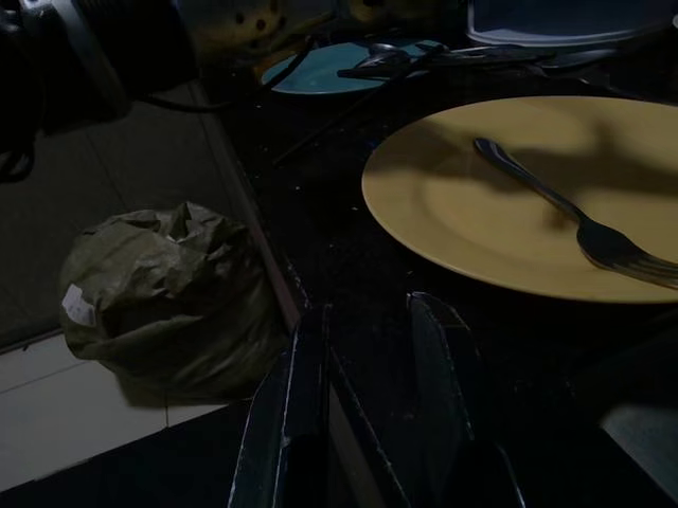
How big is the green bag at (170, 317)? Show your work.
Physical size ≈ 48.8 cm
Endpoints: (153, 211), (184, 396)
Size in pixels = √((184 - 153)² + (396 - 211)²) = 188 px
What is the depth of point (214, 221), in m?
1.054
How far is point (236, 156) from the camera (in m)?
0.369
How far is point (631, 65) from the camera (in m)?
0.394
